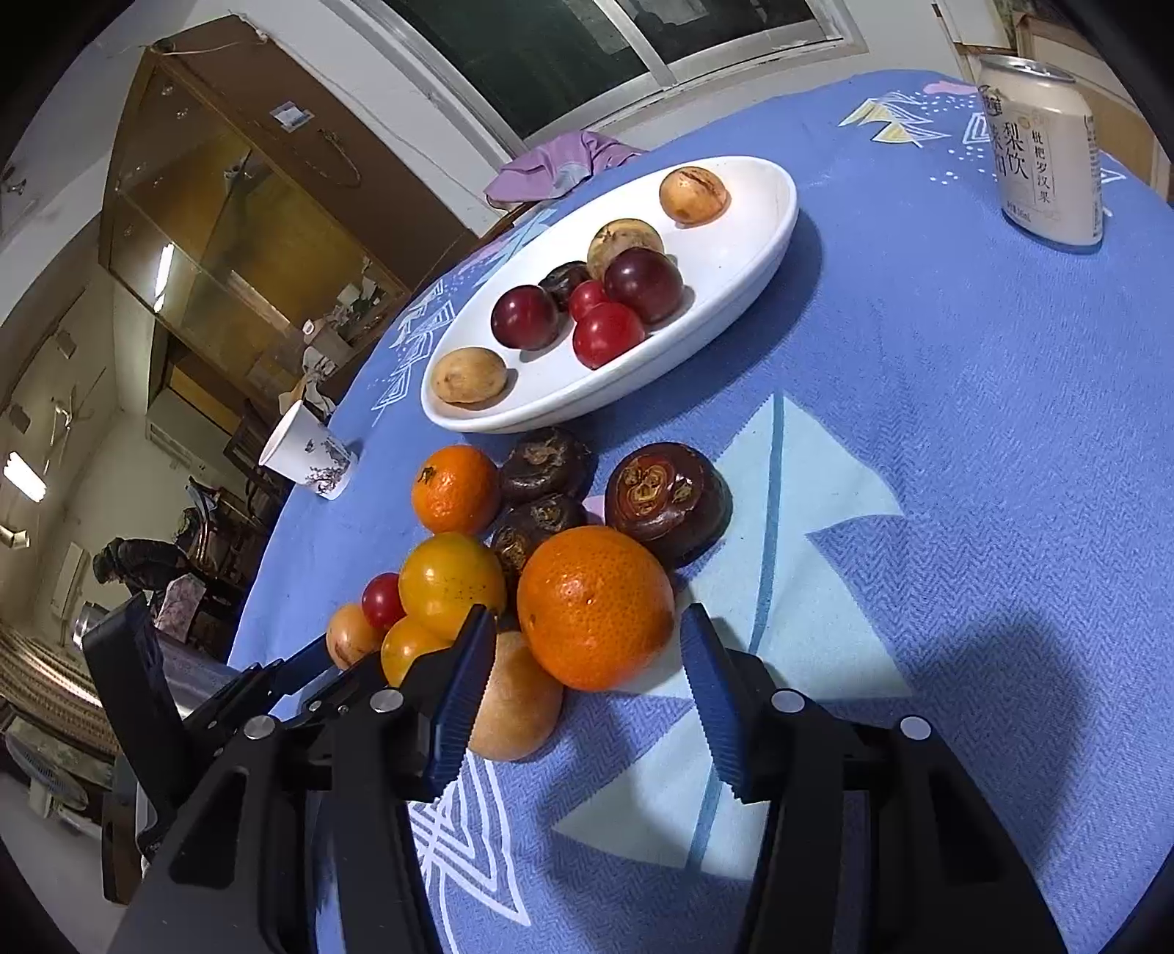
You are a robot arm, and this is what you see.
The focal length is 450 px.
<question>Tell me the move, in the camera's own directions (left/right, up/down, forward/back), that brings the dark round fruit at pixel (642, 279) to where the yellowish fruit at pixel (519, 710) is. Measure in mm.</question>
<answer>left 45 millimetres / down 163 millimetres / back 60 millimetres</answer>
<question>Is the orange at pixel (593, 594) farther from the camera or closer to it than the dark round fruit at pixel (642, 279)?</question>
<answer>closer</answer>
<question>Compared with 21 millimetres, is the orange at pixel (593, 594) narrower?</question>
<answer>no</answer>
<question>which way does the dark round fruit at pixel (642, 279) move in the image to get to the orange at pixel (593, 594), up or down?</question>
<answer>down</answer>
